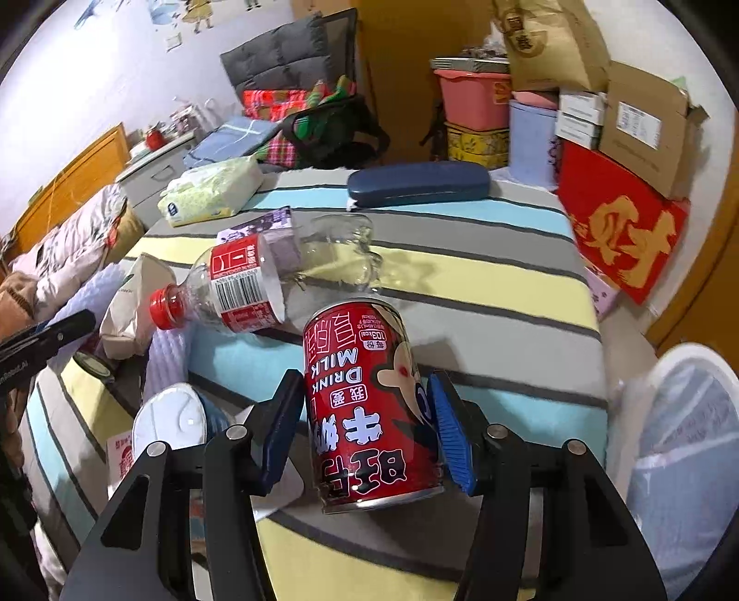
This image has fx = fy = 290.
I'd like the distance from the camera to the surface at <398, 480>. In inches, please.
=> 3.0 inches.
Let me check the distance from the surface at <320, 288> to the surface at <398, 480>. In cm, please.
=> 15.0 centimeters.
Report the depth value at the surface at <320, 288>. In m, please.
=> 0.205 meters.
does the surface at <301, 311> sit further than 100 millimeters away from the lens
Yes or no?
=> Yes.
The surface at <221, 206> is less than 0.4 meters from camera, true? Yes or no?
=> Yes.
